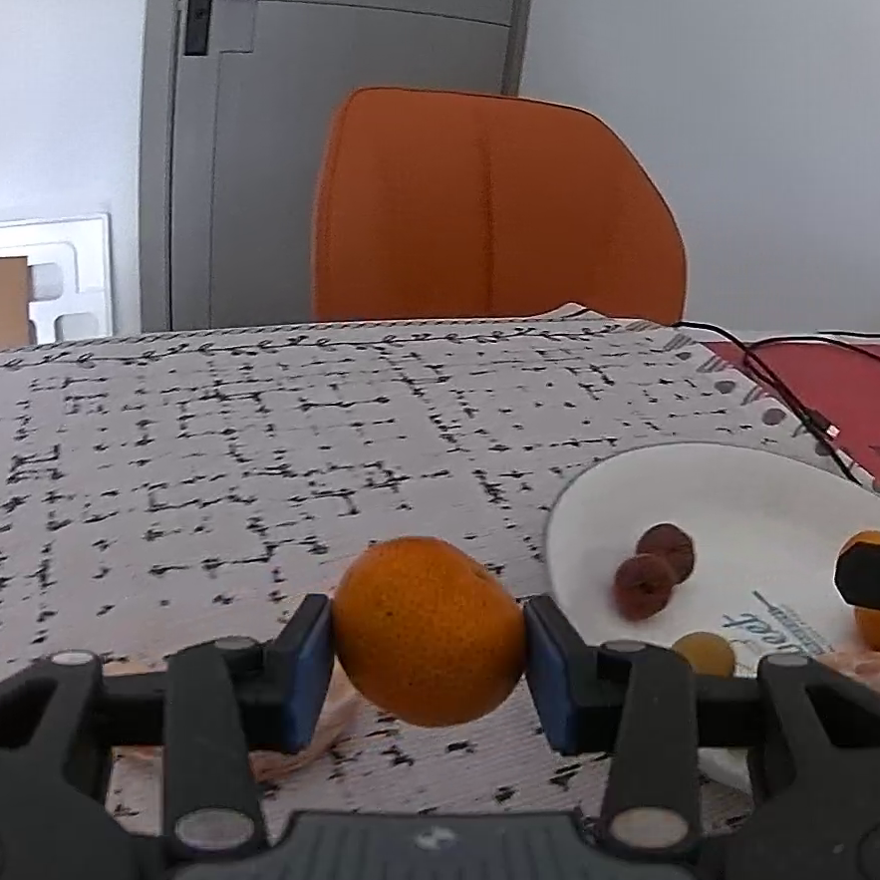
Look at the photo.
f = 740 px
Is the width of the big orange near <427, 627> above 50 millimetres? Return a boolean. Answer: False
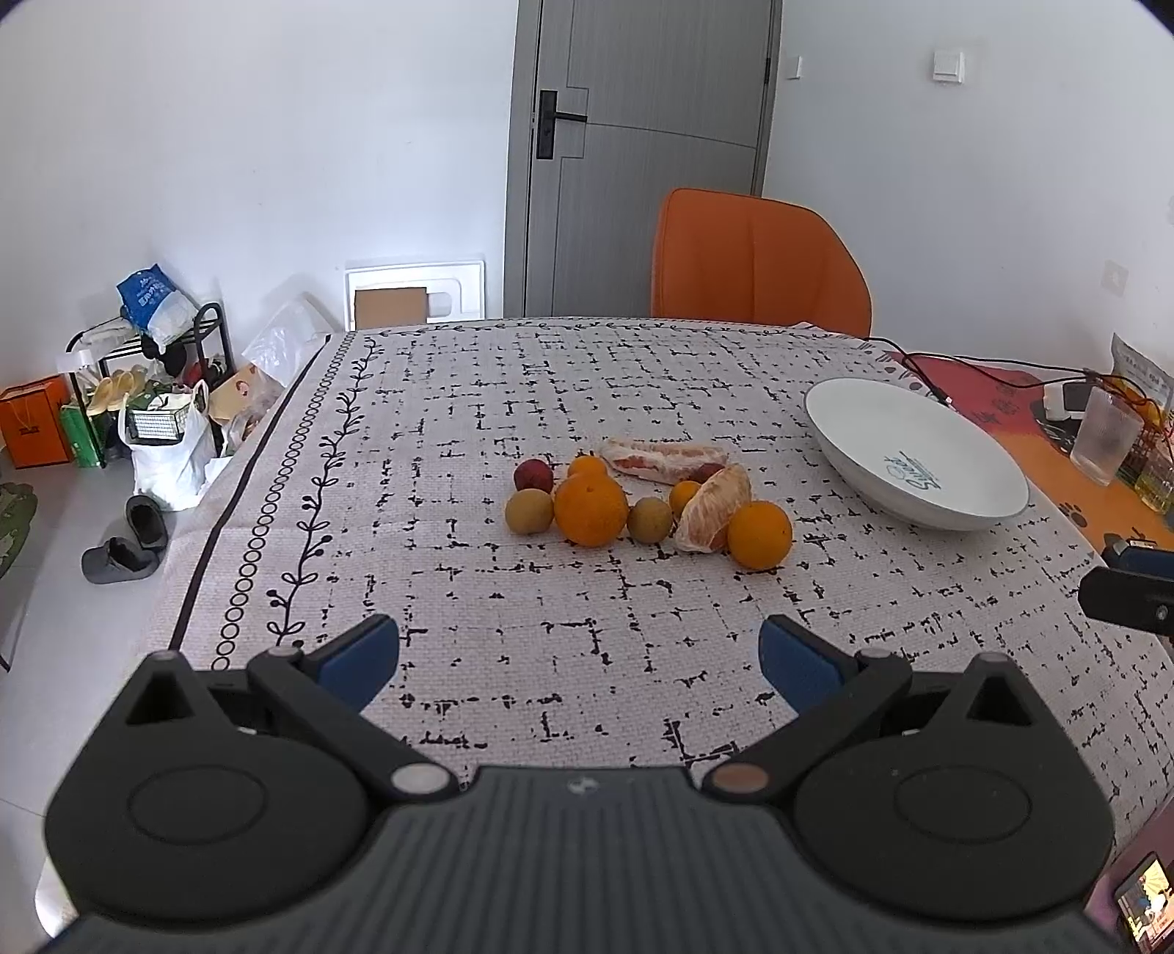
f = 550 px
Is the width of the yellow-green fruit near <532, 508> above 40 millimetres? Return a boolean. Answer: False
